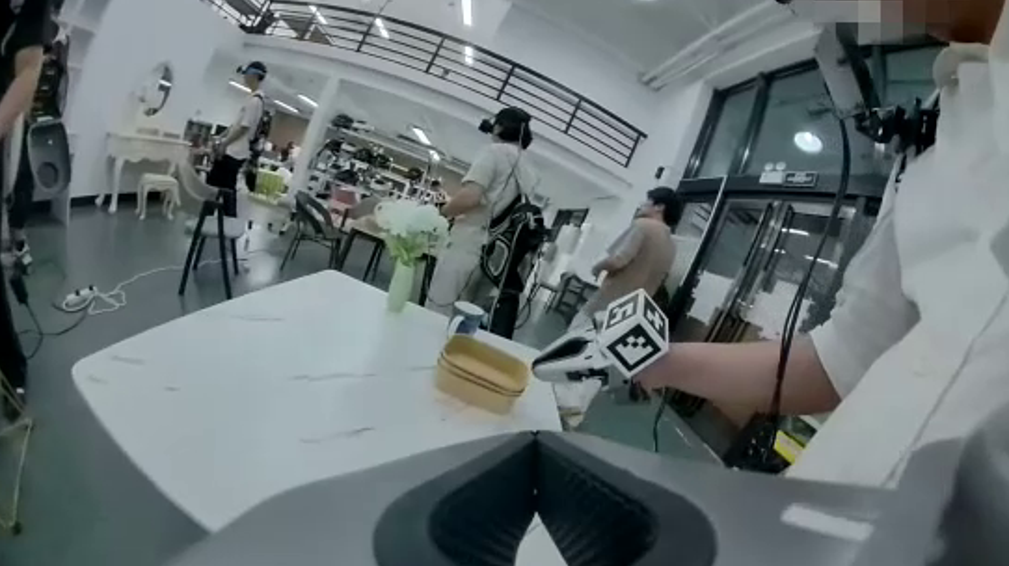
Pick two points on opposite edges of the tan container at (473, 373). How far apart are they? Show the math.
Physical size ≈ 15.6 cm
Edge pixels: (439, 356), (520, 393)
Apparent size = sqrt((520 - 439)^2 + (393 - 356)^2) = 89 px
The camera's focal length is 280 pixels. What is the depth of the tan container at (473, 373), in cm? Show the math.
Depth = focal length * physical size / apparent size = 280 * 15.6 / 89 = 49.1 cm
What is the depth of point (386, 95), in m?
3.483
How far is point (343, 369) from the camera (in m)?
0.409
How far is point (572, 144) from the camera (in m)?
4.155
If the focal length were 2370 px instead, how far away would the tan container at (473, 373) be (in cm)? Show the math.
Depth = focal length * physical size / apparent size = 2370 * 15.6 / 89 = 415.4 cm
